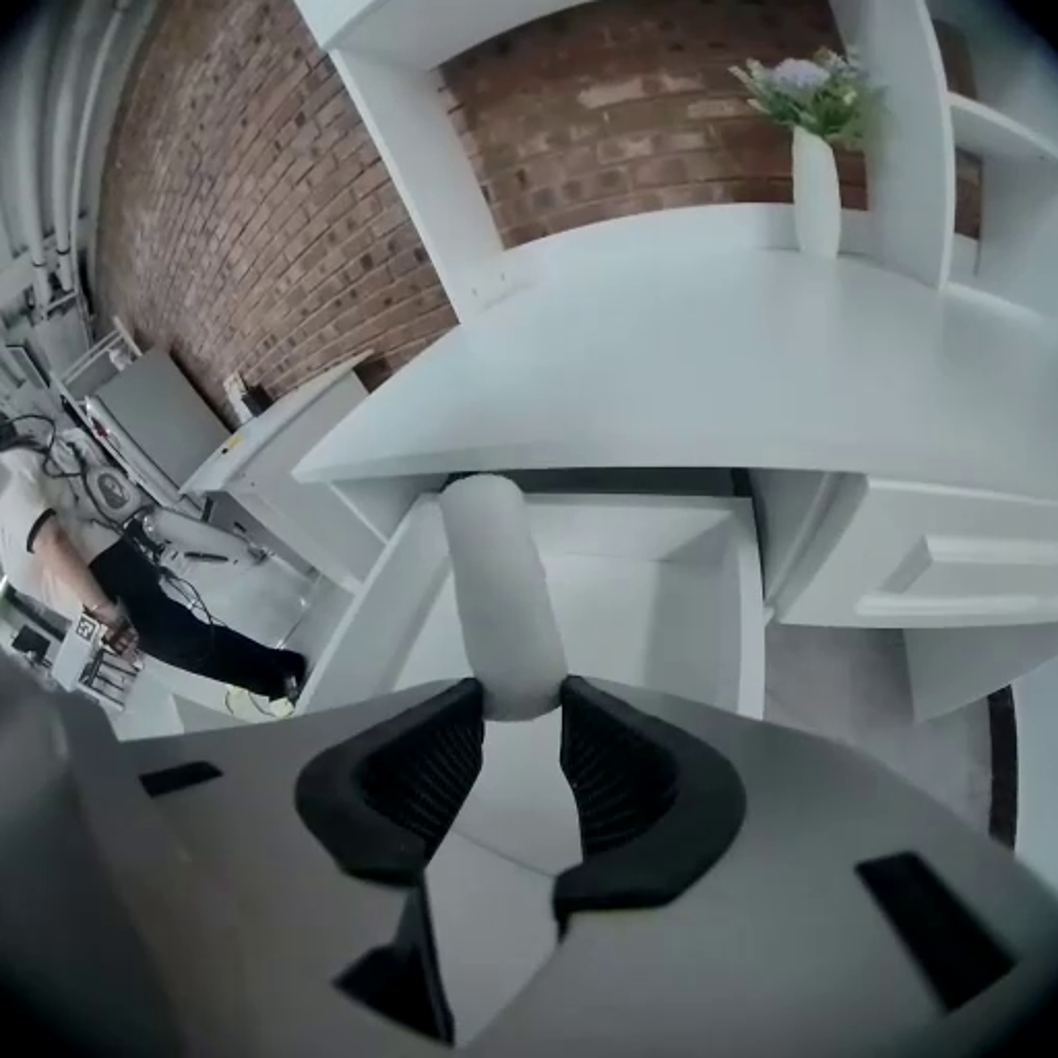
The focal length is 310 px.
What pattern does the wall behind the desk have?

It has rows of reddish-brown bricks.

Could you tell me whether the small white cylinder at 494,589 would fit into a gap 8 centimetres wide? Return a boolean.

True

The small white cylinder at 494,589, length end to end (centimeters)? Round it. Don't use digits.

Nine centimetres

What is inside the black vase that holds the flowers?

The vase is white, not black, and it holds flowers with green leaves.

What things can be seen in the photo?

White cylinder, gripper, desk, open drawer, vase of flowers, person, wall

